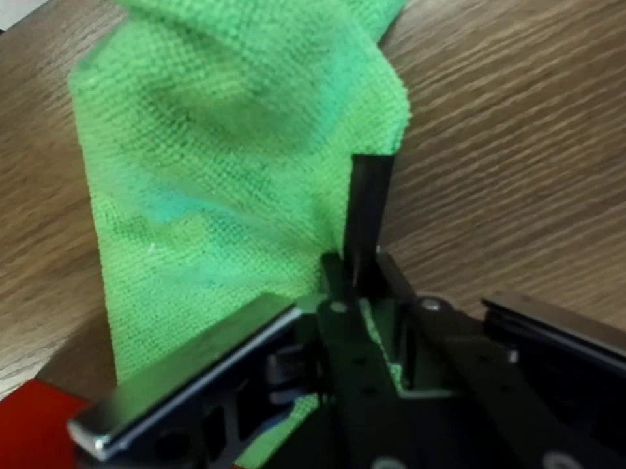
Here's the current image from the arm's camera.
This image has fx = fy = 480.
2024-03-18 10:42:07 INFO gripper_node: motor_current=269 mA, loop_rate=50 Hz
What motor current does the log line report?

269 mA

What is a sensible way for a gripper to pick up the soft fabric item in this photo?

Pinch a fold or edge of the fabric and lift it gently.

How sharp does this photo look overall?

It looks rather soft and slightly blurry.

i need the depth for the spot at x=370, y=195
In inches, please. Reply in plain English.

It's roughly 6.0 inches from the lens.

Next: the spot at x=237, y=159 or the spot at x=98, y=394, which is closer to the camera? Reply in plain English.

the spot at x=237, y=159

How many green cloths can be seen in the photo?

Just one.

